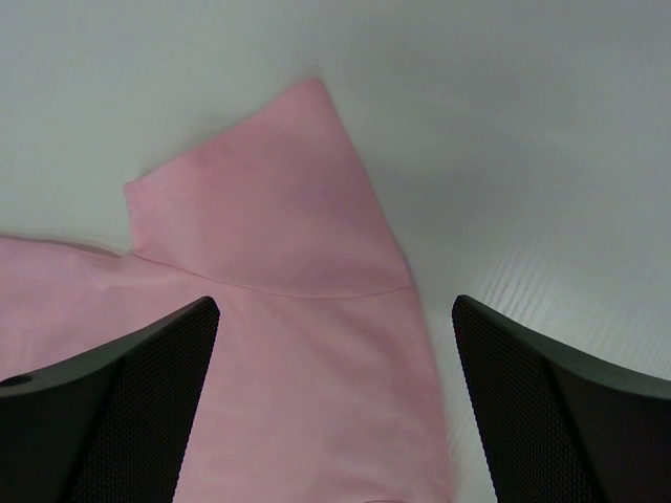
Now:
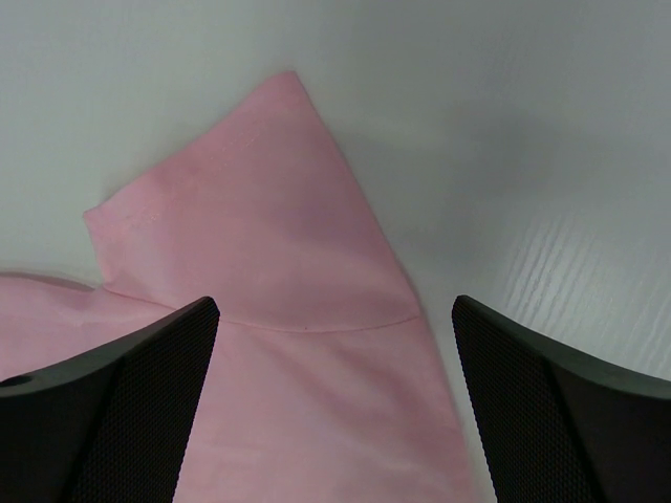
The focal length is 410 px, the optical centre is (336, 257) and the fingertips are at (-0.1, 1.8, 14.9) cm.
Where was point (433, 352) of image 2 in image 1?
[420, 317]
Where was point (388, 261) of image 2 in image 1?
[386, 238]
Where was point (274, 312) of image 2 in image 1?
[285, 280]
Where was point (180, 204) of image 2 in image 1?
[212, 182]
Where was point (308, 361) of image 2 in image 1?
[312, 323]
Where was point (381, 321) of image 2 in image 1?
[377, 289]
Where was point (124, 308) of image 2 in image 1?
[150, 272]
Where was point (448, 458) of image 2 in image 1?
[427, 410]
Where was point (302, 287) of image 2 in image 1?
[311, 259]
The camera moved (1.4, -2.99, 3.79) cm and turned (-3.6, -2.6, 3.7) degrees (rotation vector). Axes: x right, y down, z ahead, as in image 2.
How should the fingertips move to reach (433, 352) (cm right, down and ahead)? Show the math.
Match in image 1: (420, 317)
Lens distortion: small
Without the rotation = (420, 317) rotated by (3.6, 2.6, -3.7) degrees = (442, 285)
Disparity in y = 285 - 352 = -67 px
Pixels from centre = 285 - 257 = 28 px
Depth = (focal length × move down - pixels from centre × move ahead) / disparity = (410 × (-2.99) - 28 × 3.79) / (-67) = (-1225.9 - 106.12) / (-67) = -1332.02 / (-67) = 19.9 cm
Right of the camera = (x - centre x) × depth / focal length = (433 - 336) × 19.9 / 410 = 4.7 cm
Down from the camera = (y - centre y) × depth / focal length = (352 - 257) × 19.9 / 410 = 4.6 cm
From the fingertips = (right, down, depth) - fingertips = (4.7, 4.6, 19.9) - (-0.1, 1.8, 14.9) = (4.8, 2.8, 5.0) cm
Between the fingers? no
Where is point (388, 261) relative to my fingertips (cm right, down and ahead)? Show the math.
Match in image 1: (386, 238)
Lens distortion: small
Without the rotation = (386, 238) rotated by (3.6, 2.6, -3.7) degrees = (403, 208)
Disparity in y = 208 - 261 = -53 px
Pixels from centre = 208 - 257 = -49 px
Depth = (focal length × move down - pixels from centre × move ahead) / disparity = (410 × (-2.99) - (-49) × 3.79) / (-53) = (-1225.9 - (-185.71)) / (-53) = -1040.19 / (-53) = 19.6 cm
Right of the camera = (x - centre x) × depth / focal length = (388 - 336) × 19.6 / 410 = 2.5 cm
Down from the camera = (y - centre y) × depth / focal length = (261 - 257) × 19.6 / 410 = 0.2 cm
From the fingertips = (right, down, depth) - fingertips = (2.5, 0.2, 19.6) - (-0.1, 1.8, 14.9) = (2.6, -1.6, 4.7) cm
Between the fingers? no
